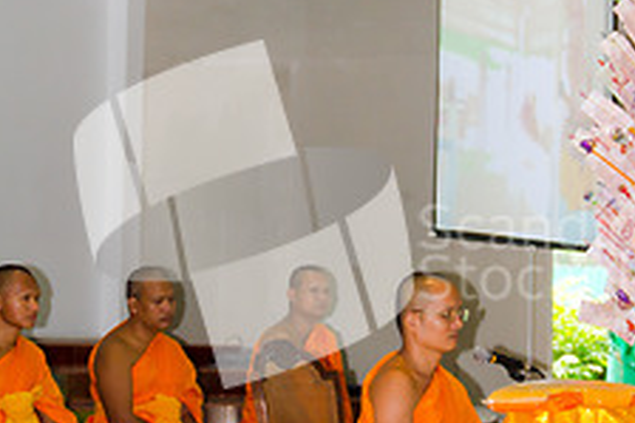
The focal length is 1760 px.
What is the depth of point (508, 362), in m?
5.902
